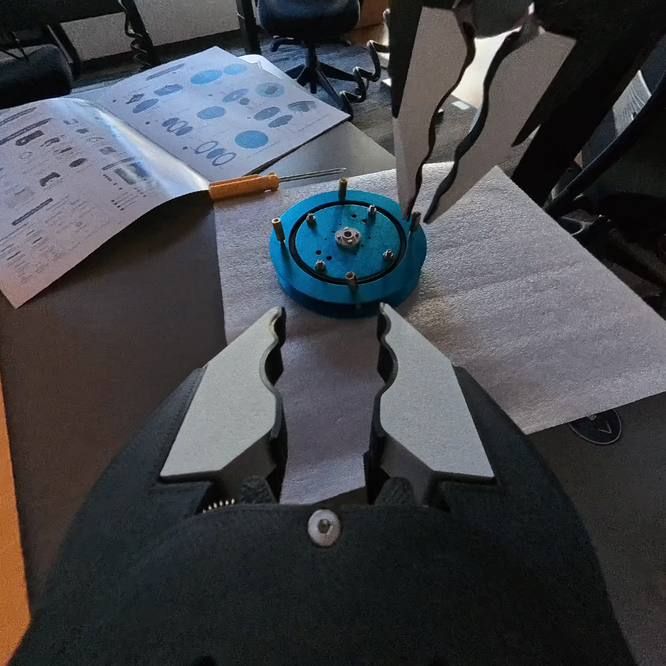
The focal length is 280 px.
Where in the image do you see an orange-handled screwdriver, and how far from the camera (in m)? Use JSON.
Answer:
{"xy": [243, 186], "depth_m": 0.280}

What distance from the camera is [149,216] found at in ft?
0.897

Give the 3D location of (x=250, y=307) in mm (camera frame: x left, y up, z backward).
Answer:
(63, 19, -216)

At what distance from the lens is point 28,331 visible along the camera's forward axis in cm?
21.2

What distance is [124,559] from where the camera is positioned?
0.163 ft

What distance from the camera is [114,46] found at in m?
2.102

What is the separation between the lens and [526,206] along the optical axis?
27.1cm

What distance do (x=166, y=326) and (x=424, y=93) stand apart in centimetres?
22.0

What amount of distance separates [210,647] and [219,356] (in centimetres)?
7.3

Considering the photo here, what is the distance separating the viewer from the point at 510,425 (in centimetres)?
7.3

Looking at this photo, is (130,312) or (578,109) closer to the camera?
(130,312)

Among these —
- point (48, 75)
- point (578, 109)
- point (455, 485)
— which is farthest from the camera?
point (48, 75)

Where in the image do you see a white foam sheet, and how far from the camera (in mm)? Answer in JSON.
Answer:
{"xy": [504, 295], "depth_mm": 216}

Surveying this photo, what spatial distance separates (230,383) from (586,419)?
21.1cm

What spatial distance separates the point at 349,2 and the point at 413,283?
6.566 ft

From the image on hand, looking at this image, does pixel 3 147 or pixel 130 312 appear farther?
pixel 3 147

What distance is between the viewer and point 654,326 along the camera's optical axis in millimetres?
201

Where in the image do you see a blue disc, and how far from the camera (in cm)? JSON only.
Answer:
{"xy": [348, 248], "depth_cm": 21.1}

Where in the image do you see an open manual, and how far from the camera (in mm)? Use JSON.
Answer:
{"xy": [119, 151], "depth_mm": 302}

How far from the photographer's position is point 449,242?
246mm

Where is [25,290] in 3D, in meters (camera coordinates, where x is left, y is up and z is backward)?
(0.251, 0.034, -0.228)
